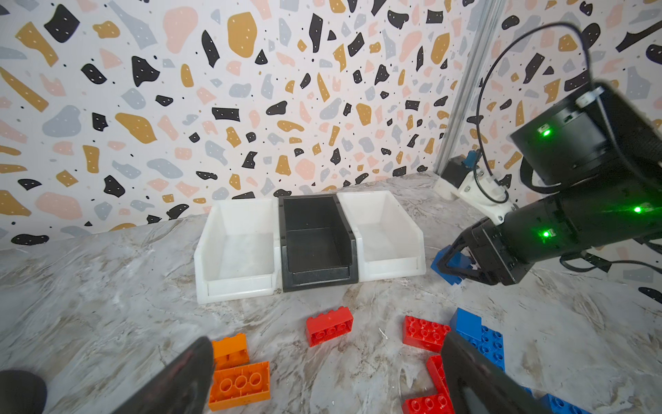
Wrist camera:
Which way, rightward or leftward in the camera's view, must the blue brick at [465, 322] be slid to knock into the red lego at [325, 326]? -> leftward
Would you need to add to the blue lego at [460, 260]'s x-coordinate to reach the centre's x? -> no
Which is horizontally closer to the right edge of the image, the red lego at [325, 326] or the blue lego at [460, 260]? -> the blue lego
